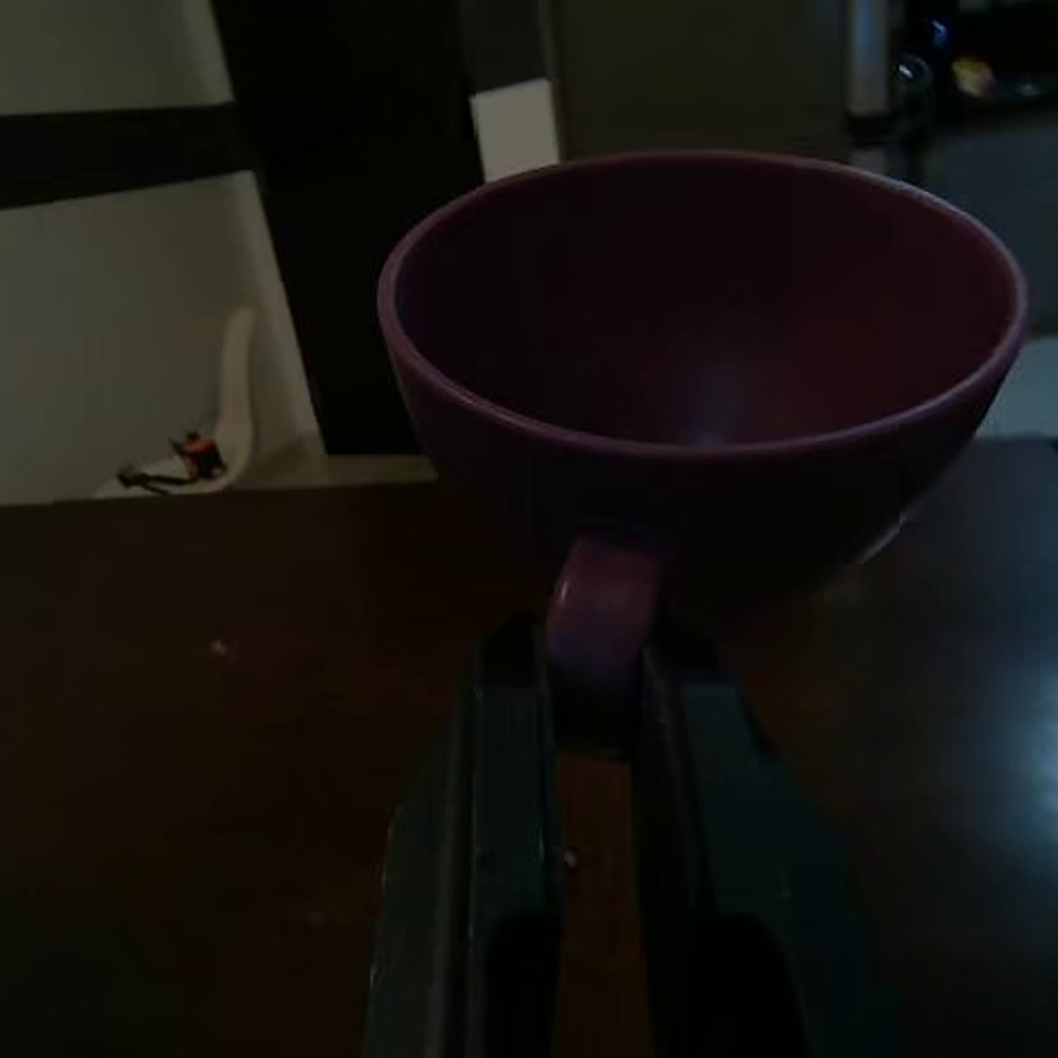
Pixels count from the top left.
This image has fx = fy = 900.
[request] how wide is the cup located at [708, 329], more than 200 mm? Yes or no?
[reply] no
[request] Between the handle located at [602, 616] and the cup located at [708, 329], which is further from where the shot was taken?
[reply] cup
